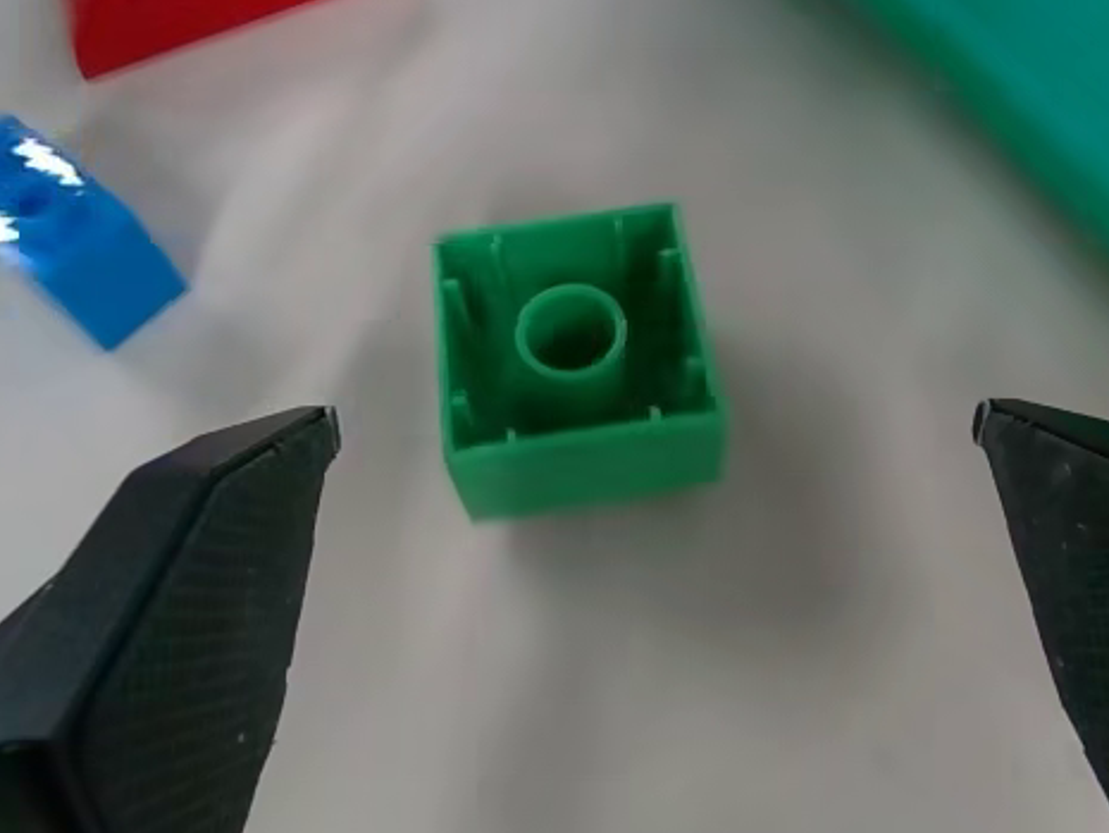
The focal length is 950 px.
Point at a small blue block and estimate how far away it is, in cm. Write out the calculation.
Pixel: (17, 192)
Endpoints: (18, 268), (94, 179)
Size in pixels = sqrt((94 - 18)^2 + (268 - 179)^2) = 117 px
True size ≈ 1.6 cm
Distance from the camera = focal length * true size / size in pixels = 950 * 1.6 / 117 = 13.0 cm
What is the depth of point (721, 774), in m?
0.11
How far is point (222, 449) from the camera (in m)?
0.08
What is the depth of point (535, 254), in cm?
12.0
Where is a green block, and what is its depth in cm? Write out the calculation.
Pixel: (578, 387)
Endpoints: (556, 220), (594, 502)
Size in pixels = sqrt((594 - 556)^2 + (502 - 220)^2) = 285 px
True size ≈ 3.6 cm
Distance from the camera = focal length * true size / size in pixels = 950 * 3.6 / 285 = 12.0 cm
